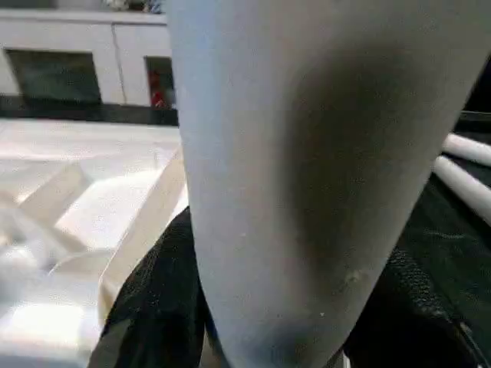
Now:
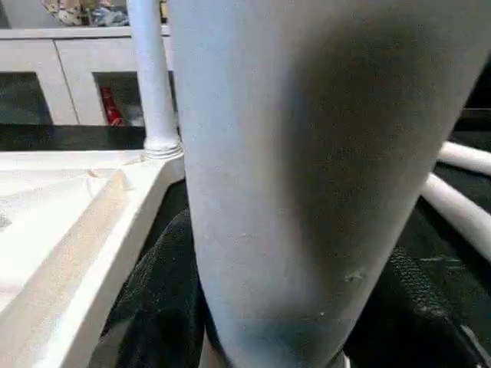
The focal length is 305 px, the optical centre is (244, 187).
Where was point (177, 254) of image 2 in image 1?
on the gripper
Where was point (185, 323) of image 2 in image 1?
on the gripper
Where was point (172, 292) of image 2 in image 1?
on the gripper
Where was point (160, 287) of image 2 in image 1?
on the gripper
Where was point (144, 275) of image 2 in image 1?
on the gripper
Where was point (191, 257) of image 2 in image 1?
on the gripper
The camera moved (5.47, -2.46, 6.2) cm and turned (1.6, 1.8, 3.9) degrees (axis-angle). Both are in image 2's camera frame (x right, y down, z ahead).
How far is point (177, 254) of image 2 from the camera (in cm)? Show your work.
Match in image 1: it moves with the camera, so can't triangulate
Depth by eye ≈ 7.5 cm
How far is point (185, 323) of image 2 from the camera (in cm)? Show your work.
Match in image 1: it moves with the camera, so can't triangulate
Depth by eye ≈ 6.3 cm
